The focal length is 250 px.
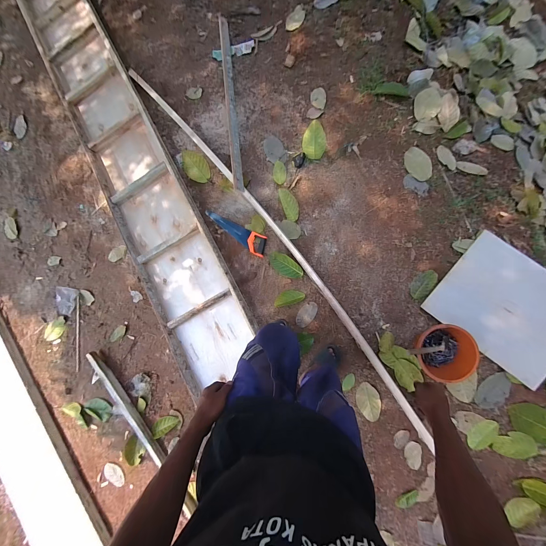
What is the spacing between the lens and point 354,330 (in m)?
1.272

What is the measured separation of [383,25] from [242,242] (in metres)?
1.563

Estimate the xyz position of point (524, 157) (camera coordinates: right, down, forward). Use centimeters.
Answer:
(145.7, -66.2, 146.7)

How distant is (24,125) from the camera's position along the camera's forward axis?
6.269 feet

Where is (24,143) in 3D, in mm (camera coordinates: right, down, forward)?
(-1823, -944, 1885)

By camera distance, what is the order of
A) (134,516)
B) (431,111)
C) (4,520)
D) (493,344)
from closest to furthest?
(134,516) → (493,344) → (431,111) → (4,520)

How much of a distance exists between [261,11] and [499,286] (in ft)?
6.836

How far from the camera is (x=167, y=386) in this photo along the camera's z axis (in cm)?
147.6

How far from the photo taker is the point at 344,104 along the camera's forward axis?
4.688 feet

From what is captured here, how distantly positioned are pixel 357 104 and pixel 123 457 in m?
2.407

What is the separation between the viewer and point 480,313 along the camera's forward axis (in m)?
1.225

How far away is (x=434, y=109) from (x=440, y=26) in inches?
29.69

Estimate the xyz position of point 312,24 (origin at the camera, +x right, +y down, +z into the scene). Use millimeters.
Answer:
(240, -1484, 1538)

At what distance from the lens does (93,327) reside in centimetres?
160.2

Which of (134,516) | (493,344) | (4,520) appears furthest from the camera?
(4,520)

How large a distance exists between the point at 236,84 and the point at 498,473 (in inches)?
98.18

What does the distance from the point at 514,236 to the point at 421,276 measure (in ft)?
1.733

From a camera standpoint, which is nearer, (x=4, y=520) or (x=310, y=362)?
(x=310, y=362)

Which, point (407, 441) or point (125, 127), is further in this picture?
point (125, 127)

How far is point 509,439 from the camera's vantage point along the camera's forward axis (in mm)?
1159

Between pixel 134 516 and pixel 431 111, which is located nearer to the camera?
pixel 134 516

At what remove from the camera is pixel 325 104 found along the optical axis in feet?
4.734

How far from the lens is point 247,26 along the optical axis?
5.224 ft
